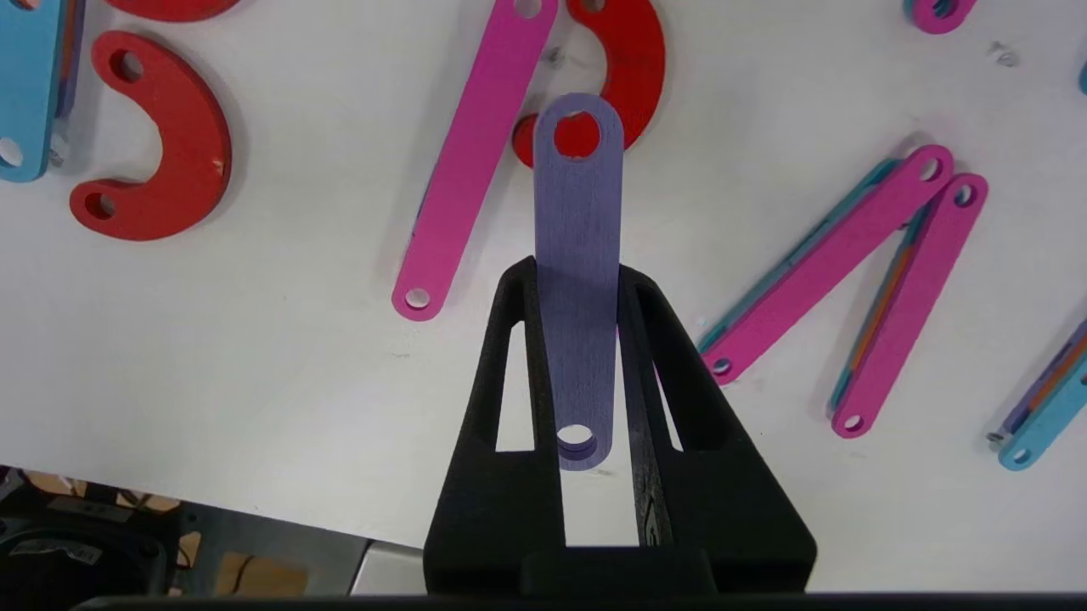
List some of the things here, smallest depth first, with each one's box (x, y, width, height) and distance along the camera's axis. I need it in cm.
- pink flat bar: [392, 0, 167, 322]; 18.3 cm
- red curved piece: [513, 0, 153, 167]; 19.0 cm
- red curved piece: [70, 31, 162, 210]; 19.1 cm
- pink flat bar: [703, 145, 251, 239]; 21.8 cm
- pink flat bar: [831, 174, 157, 264]; 22.7 cm

